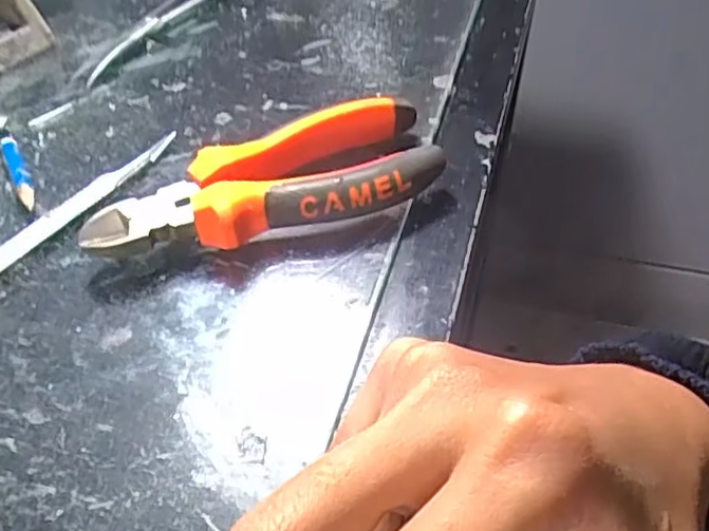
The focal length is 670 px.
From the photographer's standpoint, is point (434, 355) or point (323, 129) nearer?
point (434, 355)

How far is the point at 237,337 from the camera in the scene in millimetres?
261

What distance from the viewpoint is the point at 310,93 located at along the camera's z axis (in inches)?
14.10

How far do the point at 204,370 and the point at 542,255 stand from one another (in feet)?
2.798

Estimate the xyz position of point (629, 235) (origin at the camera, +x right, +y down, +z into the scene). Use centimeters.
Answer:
(41.4, -4.5, 99.9)

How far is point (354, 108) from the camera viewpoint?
12.16 inches

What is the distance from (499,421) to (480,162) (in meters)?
0.223

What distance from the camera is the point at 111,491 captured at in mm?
224

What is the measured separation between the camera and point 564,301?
1.107 metres

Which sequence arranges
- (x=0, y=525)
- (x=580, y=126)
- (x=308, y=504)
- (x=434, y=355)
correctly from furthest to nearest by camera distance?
(x=580, y=126) → (x=0, y=525) → (x=434, y=355) → (x=308, y=504)

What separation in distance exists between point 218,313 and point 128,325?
0.115 ft

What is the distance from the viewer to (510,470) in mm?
113

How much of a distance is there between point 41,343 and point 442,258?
0.163 meters

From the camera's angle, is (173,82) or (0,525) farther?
(173,82)

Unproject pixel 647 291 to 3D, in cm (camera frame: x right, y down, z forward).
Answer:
(47.3, 4.3, 106.6)

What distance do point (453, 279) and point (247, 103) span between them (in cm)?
15.1

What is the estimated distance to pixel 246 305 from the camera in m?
0.270

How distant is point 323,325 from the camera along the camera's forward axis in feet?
0.867

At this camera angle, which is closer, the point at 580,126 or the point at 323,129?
the point at 323,129

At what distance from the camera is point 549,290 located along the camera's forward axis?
1088 mm

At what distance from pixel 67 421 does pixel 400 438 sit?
162 millimetres

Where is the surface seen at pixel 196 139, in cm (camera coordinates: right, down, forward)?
(-7.8, -6.2, 33.9)

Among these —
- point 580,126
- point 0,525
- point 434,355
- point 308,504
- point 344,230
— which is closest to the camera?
point 308,504
